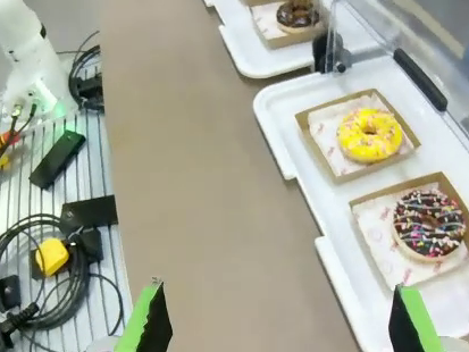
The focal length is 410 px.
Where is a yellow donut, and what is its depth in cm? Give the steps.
Location: (370, 133)
Edges: (337, 136), (402, 136)
Size in the image = 402 - 337 = 65 px
Real size: about 9.4 cm
Distance = focal length * real size / size in the image = 410 * 9.4 / 65 = 59.3 cm
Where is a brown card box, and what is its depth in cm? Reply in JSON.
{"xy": [302, 118], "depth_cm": 60.7}
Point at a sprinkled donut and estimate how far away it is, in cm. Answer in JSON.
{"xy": [429, 224], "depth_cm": 48.6}
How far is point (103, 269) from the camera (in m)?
0.686
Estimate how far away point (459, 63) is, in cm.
43.2
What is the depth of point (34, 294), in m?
0.657
